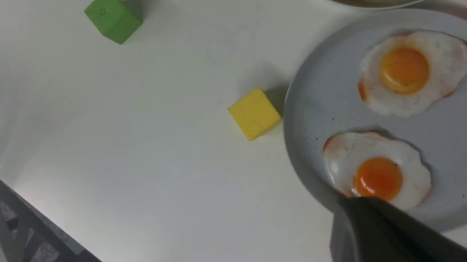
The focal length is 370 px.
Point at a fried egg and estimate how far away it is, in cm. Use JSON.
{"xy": [414, 66], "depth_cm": 32.1}
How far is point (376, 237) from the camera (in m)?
0.090
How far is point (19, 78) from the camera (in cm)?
45.6
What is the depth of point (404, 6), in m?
0.333
